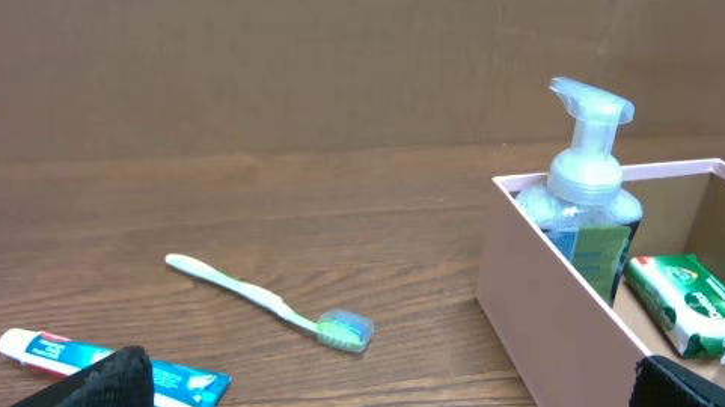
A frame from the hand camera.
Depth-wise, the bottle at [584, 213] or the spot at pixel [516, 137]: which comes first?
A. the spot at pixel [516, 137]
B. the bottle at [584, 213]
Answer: B.
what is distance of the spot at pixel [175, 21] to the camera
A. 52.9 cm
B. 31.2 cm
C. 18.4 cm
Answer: A.
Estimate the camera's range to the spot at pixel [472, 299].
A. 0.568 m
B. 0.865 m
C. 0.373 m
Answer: C.
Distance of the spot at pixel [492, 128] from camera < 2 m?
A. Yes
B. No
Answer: A.
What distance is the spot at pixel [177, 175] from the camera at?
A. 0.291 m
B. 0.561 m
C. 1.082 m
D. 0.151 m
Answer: B.
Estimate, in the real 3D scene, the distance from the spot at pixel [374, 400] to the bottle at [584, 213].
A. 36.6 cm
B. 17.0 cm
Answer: B.
